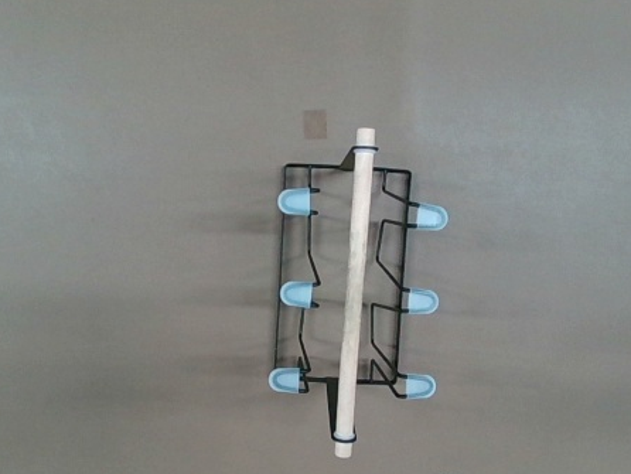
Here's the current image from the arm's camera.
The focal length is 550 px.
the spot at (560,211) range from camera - 58.0 cm
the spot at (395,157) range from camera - 57.5 cm
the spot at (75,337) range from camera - 57.6 cm
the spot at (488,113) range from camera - 57.5 cm
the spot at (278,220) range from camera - 57.5 cm
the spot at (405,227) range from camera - 57.3 cm
